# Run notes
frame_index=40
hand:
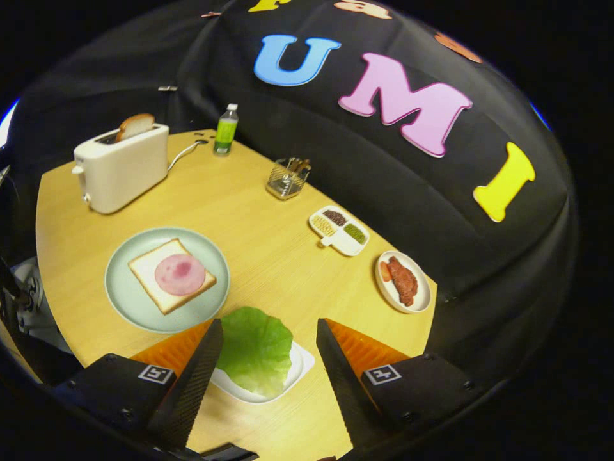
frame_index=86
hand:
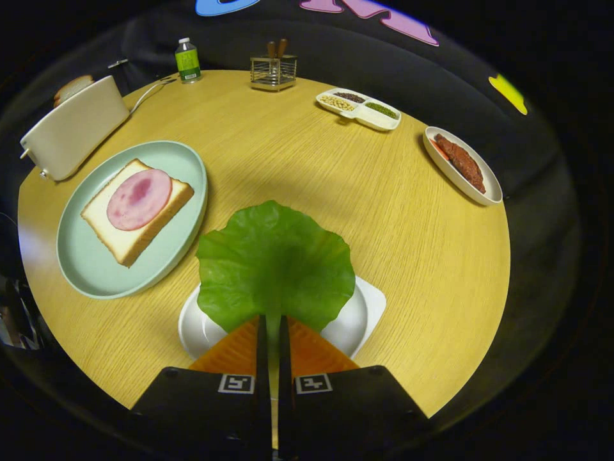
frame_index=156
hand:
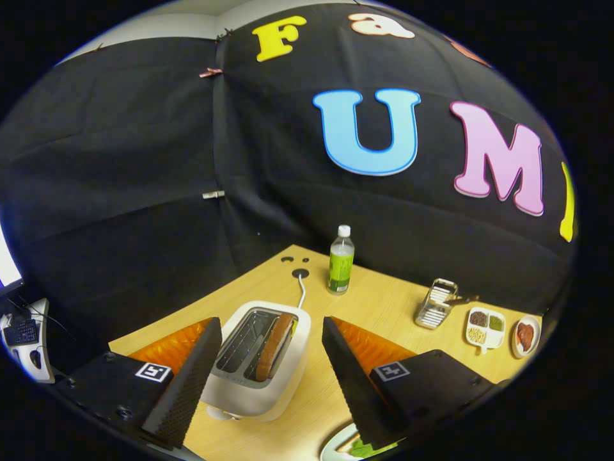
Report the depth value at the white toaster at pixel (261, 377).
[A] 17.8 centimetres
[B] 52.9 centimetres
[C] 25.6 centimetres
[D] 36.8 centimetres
[A]
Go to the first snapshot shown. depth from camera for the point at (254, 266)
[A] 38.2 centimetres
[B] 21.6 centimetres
[A]
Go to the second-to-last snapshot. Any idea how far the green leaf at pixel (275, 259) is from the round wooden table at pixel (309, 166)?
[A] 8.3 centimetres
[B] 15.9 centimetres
[B]
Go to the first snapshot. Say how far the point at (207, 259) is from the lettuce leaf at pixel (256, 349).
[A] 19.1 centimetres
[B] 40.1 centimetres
[A]
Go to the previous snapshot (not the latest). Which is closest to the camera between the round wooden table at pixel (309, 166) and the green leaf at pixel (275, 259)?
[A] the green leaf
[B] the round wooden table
[A]
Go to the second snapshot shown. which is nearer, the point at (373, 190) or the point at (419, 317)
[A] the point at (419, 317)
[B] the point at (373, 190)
[A]
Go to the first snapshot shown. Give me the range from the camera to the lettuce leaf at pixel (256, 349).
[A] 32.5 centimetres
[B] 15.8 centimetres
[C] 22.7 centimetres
[C]
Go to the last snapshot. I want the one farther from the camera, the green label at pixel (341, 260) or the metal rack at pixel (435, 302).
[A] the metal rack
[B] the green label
[B]
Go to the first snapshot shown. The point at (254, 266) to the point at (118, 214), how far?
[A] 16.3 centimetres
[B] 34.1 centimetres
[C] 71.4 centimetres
[B]
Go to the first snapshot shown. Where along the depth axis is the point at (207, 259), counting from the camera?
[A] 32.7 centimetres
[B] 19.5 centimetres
[A]
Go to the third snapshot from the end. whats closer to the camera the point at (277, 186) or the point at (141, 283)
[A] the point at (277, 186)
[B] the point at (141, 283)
[B]
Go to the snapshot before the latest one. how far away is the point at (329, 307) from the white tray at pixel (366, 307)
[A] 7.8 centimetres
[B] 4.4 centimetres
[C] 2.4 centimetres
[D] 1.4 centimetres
[B]
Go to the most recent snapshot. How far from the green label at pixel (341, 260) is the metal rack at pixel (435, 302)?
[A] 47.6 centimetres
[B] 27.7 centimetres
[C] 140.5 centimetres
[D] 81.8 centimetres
[B]
